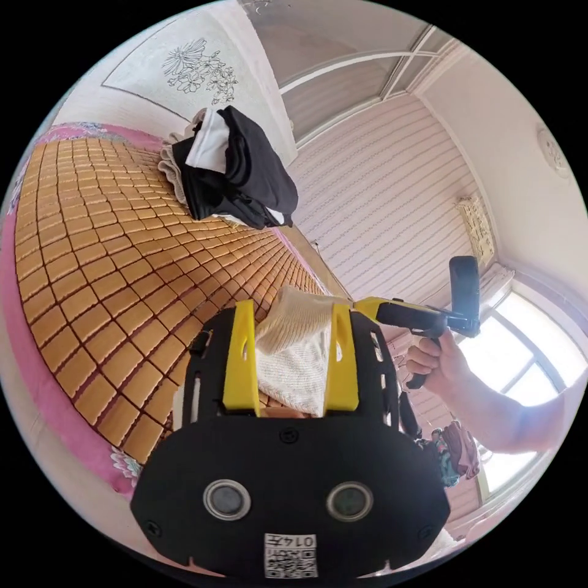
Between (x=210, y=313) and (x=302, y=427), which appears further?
(x=210, y=313)

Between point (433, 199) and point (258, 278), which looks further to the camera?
point (433, 199)

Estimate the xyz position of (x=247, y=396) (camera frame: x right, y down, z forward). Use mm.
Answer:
(-20, 39, 62)

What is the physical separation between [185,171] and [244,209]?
0.140m

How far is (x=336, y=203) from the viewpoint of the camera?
146.6 centimetres

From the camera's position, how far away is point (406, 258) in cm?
156.3

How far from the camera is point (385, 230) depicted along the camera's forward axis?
1.497 metres

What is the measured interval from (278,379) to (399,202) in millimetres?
1864

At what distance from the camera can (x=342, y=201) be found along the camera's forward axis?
1.447m

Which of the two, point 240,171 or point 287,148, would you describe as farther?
point 287,148

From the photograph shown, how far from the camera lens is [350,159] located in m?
1.258

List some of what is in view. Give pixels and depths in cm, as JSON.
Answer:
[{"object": "beige sweater", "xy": [293, 361], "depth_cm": 27.0}]

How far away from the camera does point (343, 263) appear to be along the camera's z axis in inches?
67.06

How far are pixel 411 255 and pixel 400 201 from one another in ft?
1.853

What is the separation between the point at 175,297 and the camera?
0.528 feet

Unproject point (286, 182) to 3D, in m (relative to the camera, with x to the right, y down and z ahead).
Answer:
(-0.026, -0.292, 0.370)

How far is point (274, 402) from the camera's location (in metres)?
0.199

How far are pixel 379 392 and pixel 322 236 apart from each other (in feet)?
5.597
